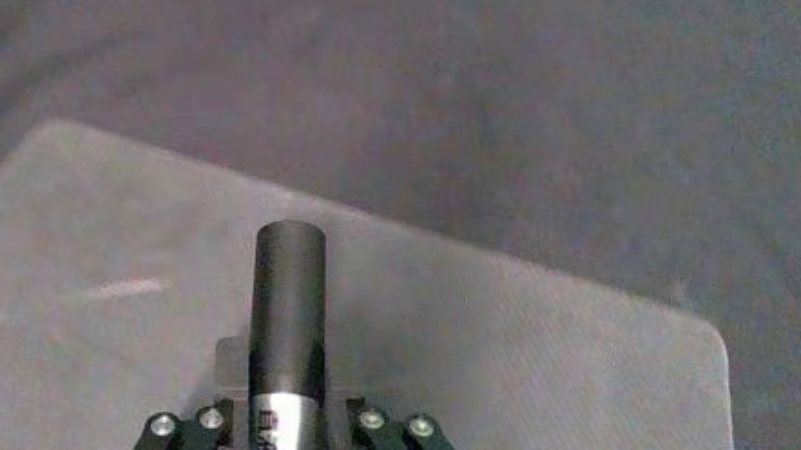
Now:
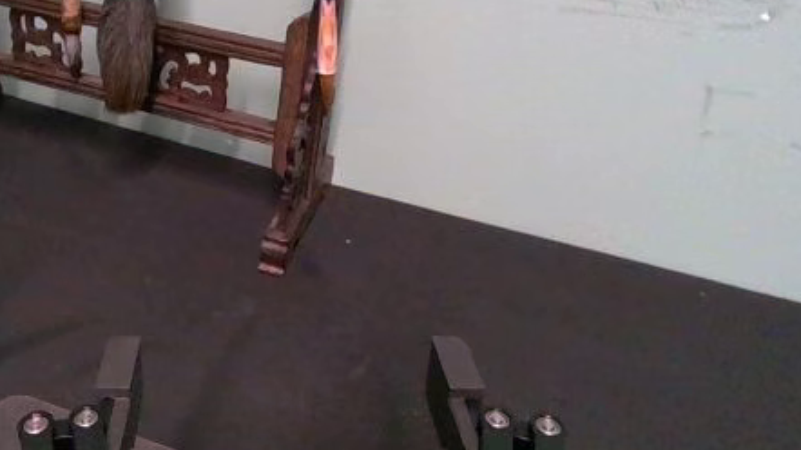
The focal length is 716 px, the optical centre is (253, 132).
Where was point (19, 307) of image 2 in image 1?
[49, 26]
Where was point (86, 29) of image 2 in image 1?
out of view
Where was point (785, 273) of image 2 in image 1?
out of view
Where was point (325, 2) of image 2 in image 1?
out of view
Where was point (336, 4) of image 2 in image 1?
out of view
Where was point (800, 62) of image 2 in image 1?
out of view
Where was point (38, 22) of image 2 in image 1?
out of view
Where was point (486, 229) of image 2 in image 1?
out of view
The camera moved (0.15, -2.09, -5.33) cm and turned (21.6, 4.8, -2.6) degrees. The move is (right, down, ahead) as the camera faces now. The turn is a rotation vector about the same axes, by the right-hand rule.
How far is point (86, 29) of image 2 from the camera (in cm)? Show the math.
Match in image 1: out of view, so can't triangulate
Depth ≈ 44.3 cm
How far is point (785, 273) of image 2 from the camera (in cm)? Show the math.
Match in image 1: out of view, so can't triangulate
Depth ≈ 36.3 cm
